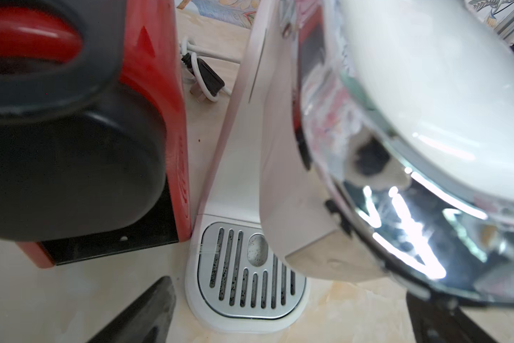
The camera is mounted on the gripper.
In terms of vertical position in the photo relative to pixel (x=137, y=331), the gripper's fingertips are further up.
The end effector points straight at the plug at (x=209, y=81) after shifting 4.3 in left and 0.9 in up.
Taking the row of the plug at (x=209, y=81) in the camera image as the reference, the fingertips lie below it.
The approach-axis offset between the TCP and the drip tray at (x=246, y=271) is 3.4 in.
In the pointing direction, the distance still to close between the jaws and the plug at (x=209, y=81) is 10.3 in.
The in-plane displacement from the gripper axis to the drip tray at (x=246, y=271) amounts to 1.6 in left and 3.9 in down.
